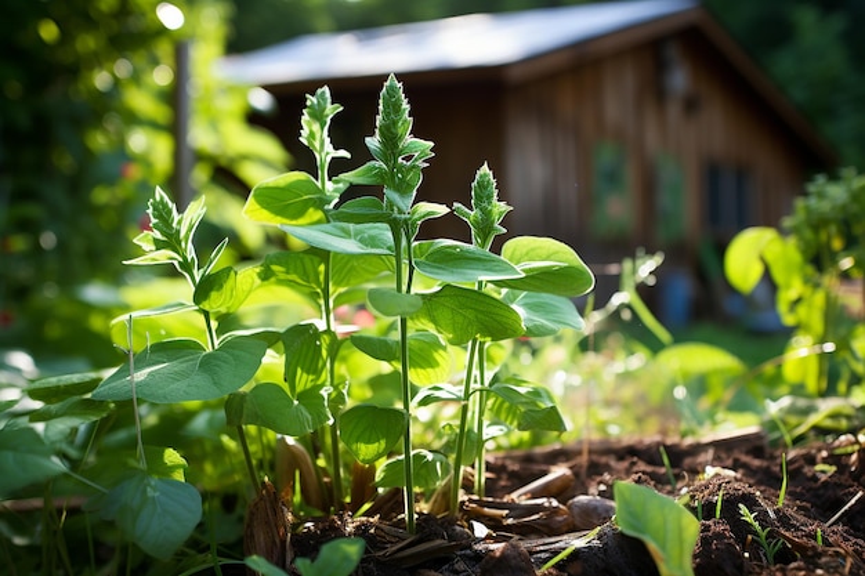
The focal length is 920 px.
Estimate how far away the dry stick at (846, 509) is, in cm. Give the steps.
Edges: (825, 527), (864, 490)
Physical size: about 5.6 cm
Size in the image = sqrt((864 - 825)^2 + (527 - 490)^2) = 54 px
Depth = focal length * physical size / size in the image = 920 * 5.6 / 54 = 95.4 cm
